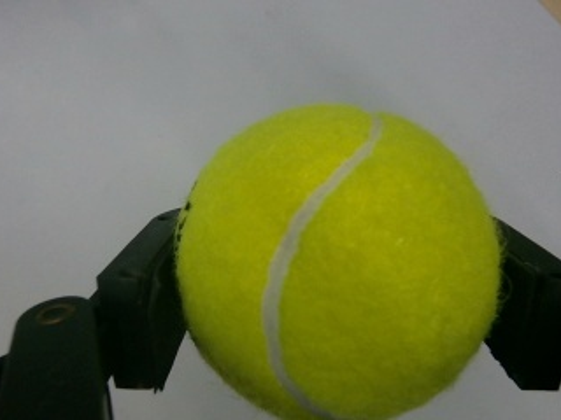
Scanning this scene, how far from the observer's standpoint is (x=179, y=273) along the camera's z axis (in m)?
0.071

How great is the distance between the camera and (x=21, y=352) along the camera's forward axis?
0.057m

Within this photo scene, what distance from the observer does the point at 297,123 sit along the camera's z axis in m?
0.068

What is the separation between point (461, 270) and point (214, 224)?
41 mm

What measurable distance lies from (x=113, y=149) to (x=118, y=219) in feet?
0.125

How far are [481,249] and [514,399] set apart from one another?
0.588ft

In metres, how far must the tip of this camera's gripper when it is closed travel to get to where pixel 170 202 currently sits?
0.113

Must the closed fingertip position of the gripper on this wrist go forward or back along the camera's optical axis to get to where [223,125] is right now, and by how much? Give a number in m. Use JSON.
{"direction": "forward", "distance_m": 0.098}

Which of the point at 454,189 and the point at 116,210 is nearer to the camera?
the point at 454,189

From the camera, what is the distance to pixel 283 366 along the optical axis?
0.061 meters

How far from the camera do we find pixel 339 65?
219 millimetres

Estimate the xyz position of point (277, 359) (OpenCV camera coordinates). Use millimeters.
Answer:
(0, 24, 60)

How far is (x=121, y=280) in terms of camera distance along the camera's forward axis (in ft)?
0.220

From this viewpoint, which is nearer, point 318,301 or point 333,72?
point 318,301

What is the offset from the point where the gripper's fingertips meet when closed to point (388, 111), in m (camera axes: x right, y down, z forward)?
(0.050, -0.063, 0.103)

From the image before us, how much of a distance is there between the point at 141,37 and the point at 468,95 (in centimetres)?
19.2

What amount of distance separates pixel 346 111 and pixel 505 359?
0.061m

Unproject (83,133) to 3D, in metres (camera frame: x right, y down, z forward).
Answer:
(-0.105, -0.041, 0.206)

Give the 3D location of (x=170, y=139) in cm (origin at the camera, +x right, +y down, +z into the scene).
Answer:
(-5.9, -3.8, 20.7)

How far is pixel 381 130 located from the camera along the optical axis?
66 millimetres

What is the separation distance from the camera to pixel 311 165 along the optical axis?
61 mm

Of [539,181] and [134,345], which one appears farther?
[539,181]

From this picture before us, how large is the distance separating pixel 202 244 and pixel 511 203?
204mm

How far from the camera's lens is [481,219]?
0.067 m

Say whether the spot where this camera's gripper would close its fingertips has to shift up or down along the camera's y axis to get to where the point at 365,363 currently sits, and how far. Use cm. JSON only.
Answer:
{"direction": "down", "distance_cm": 1.7}
